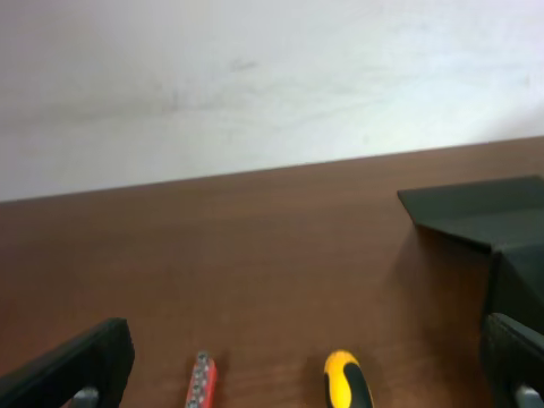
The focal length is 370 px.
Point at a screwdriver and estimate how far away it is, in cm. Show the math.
Pixel: (346, 384)
Opposite edges: (324, 379), (364, 379)
Size in the image = 364 − 324 = 40 px
True size ≈ 2.7 cm
Depth = focal length × true size / size in the image = 370 × 2.7 / 40 = 25.0 cm
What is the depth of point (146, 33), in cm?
52.6
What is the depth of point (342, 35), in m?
0.548
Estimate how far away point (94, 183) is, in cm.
63.0
